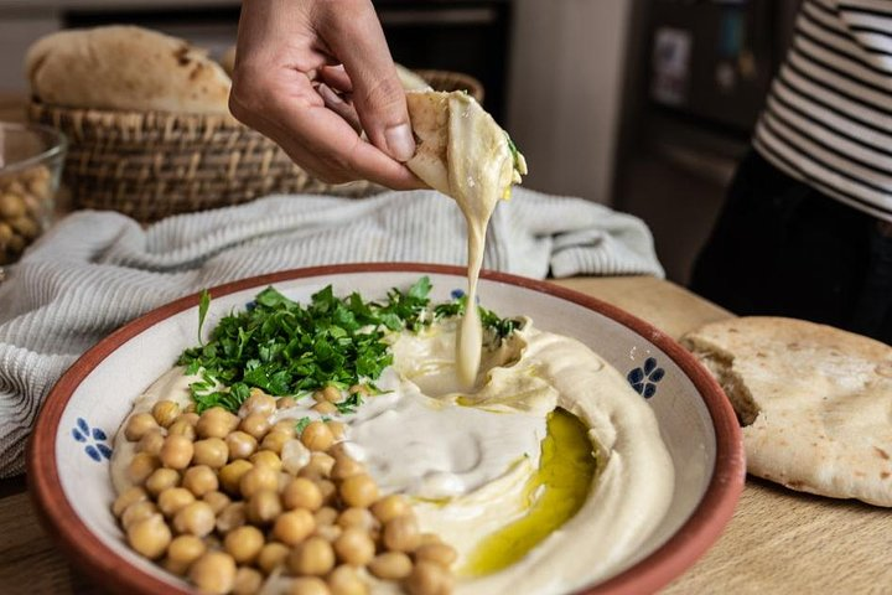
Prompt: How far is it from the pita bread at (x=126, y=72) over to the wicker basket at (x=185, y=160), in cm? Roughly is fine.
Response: 8 centimetres.

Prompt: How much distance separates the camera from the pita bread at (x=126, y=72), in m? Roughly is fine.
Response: 0.99 metres.

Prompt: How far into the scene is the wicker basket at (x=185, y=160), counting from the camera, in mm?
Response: 978 millimetres.

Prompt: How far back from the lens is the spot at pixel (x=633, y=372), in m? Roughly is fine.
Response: 0.76 metres.

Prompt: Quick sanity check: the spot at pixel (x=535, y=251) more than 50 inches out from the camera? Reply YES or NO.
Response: NO.

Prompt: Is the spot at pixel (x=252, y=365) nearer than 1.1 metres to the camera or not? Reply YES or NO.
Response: YES.

